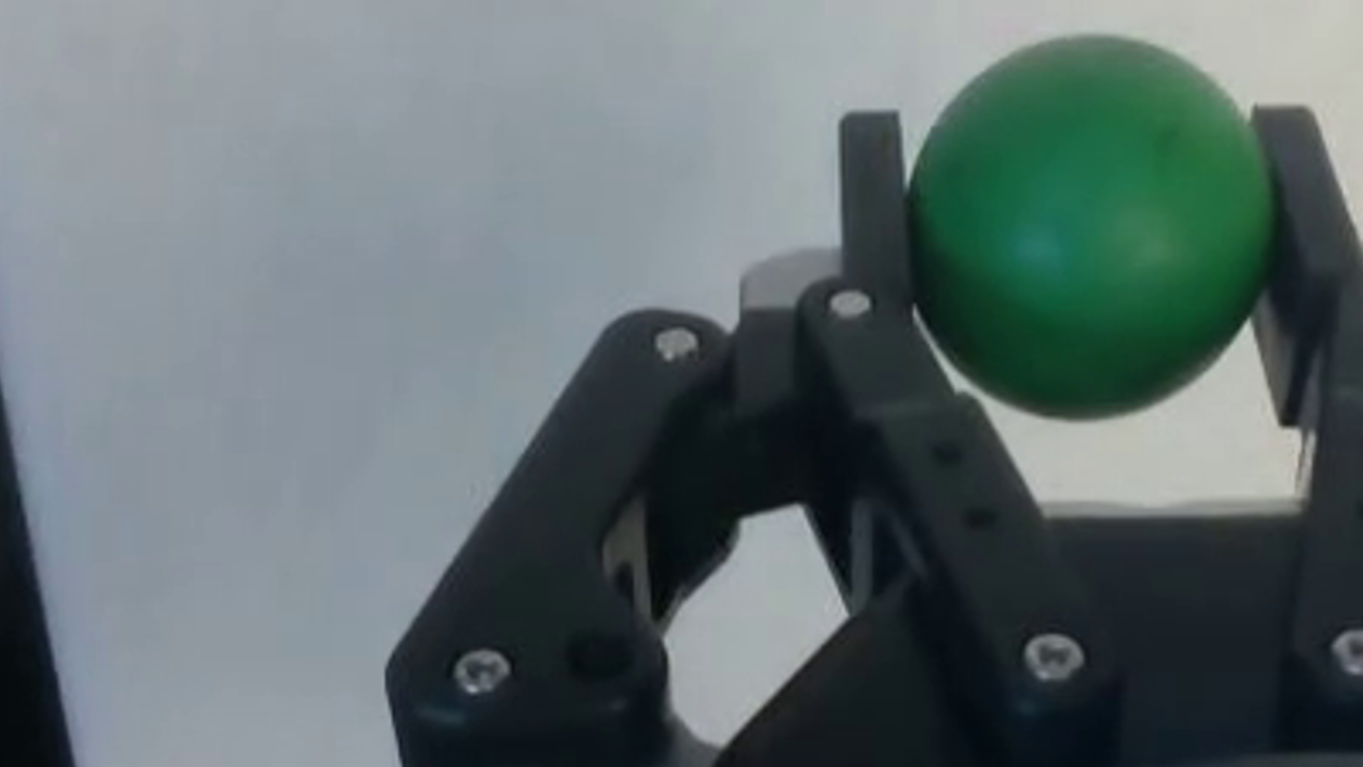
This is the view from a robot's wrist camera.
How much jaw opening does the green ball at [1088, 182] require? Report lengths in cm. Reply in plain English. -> It measures about 3.5 cm.
